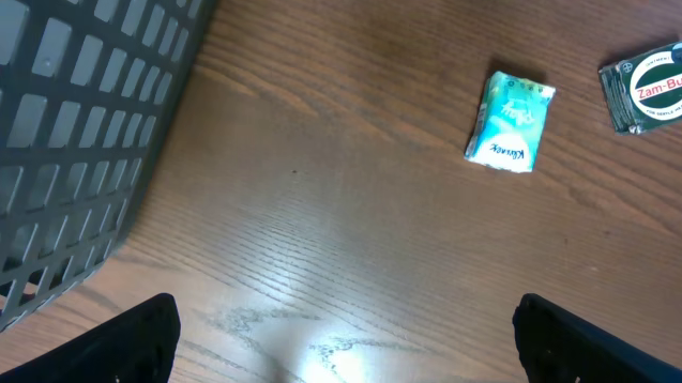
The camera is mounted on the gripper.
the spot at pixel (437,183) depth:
32.1 cm
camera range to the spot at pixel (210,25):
31.9 cm
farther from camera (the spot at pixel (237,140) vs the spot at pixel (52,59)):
The spot at pixel (237,140)
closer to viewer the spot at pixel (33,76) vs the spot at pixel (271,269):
The spot at pixel (33,76)
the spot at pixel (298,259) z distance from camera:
33.3 cm
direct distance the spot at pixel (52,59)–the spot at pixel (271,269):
23.2 cm
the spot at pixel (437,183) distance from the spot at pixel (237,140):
19.1 cm
